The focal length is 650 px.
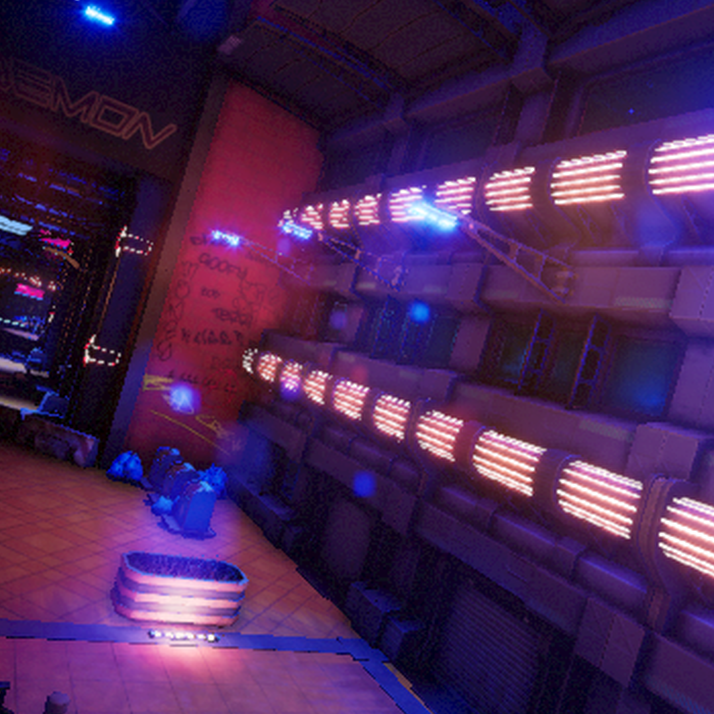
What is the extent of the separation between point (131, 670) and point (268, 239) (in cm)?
1437

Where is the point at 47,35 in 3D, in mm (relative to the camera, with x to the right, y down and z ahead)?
(-9306, -9638, 18914)

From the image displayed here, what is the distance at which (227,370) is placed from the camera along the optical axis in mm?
20939

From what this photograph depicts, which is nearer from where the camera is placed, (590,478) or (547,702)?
(590,478)

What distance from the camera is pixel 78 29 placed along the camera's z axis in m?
19.3

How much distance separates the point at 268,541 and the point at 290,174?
37.8 feet

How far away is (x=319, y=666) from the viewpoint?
1130 cm

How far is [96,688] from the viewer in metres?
8.66

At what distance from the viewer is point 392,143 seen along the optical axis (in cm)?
1829

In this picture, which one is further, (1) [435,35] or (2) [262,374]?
(2) [262,374]

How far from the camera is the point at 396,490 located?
13210 mm

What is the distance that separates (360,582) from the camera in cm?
1404

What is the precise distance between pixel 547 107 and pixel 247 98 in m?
10.5

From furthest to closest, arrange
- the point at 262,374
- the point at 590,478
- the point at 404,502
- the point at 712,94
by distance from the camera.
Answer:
the point at 262,374, the point at 404,502, the point at 712,94, the point at 590,478

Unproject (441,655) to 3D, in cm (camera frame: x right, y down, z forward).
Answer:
(150, 544, 1207)

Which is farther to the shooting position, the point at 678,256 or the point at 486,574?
the point at 486,574

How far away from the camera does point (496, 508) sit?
11454 millimetres

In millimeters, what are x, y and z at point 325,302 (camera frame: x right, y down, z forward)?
(-994, -1610, 19332)

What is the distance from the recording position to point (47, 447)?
62.3 ft

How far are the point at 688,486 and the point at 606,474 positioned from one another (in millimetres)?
1048

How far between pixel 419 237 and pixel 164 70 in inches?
446

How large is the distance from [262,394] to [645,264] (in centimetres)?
1368

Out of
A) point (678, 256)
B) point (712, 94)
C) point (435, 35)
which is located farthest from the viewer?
point (435, 35)
